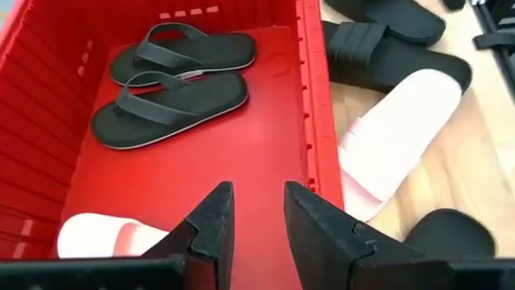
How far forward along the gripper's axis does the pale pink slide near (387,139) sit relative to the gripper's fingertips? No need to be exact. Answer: 29 cm
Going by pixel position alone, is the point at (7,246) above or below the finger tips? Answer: Below
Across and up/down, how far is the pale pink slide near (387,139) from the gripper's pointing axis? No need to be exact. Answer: Right: 20 cm, down: 9 cm
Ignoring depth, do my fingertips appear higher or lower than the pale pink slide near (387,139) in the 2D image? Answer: Lower
